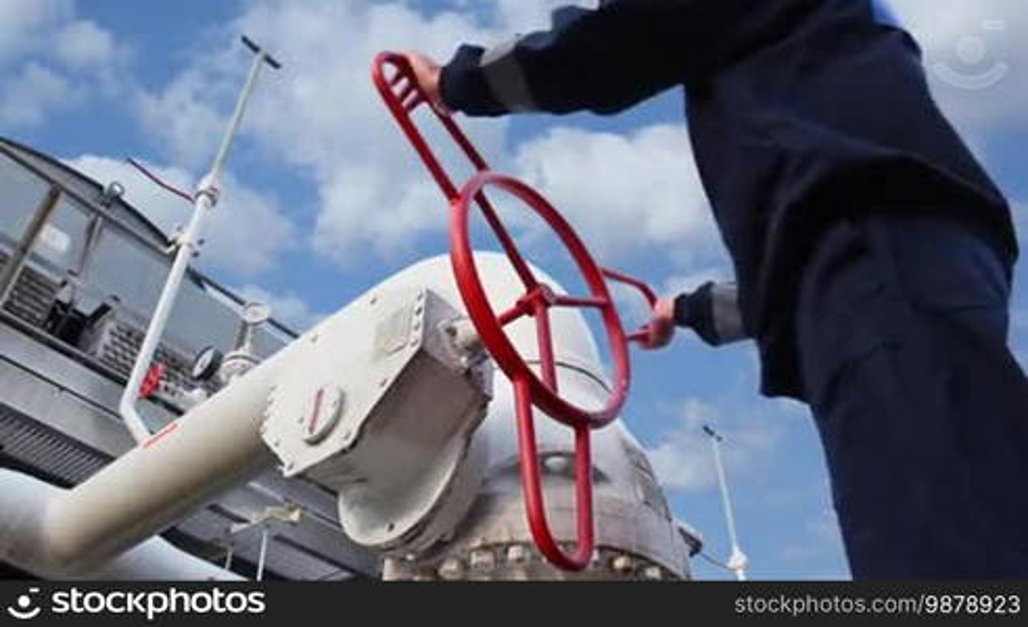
depth from camera for the red valve handwheel
(in metres)
It's roughly 2.79 m from the lens.
What's the range from the camera to pixel [705, 34] (metres)?
Estimated at 2.68 m.
Pixel [899, 256] — depth (metres)?
2.36 m, roughly.
Give the depth of pixel [243, 396] relative to the camera. (in metres)
Somewhere near 3.15 m.
Work out how far pixel [786, 249] is from the camera's viewpoint. (in metres)
I'd estimate 2.47 m.
Straight-line distance, pixel [705, 34] to the red valve handwheel @ [523, 308] (metres)?
Estimated: 0.57 m.
